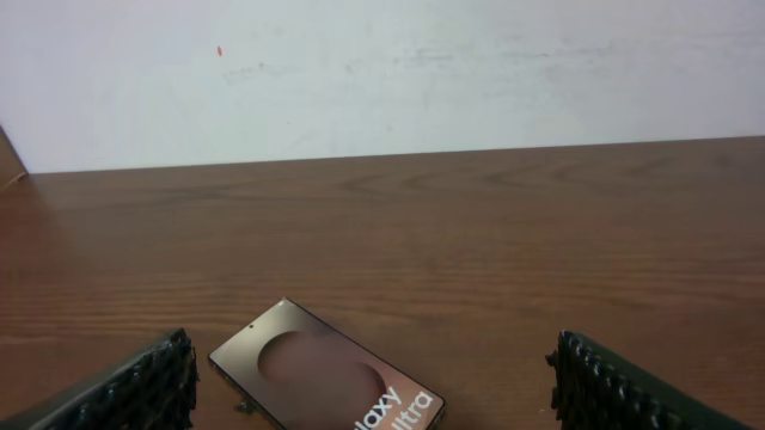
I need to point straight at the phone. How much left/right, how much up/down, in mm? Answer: left 45, then down 150
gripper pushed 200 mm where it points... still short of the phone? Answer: No.
